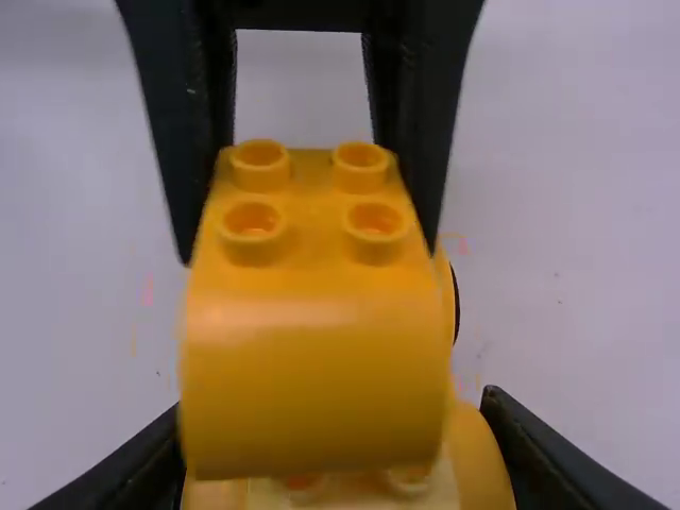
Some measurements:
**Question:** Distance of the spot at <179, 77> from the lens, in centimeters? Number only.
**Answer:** 6.1

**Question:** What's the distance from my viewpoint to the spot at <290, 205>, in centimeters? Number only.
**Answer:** 6.3

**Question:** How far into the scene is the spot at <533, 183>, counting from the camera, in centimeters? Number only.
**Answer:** 17.0

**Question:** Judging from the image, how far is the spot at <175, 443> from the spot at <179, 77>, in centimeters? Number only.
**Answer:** 6.1

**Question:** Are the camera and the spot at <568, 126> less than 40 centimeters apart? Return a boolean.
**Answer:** True

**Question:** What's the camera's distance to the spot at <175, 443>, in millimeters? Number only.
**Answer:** 73

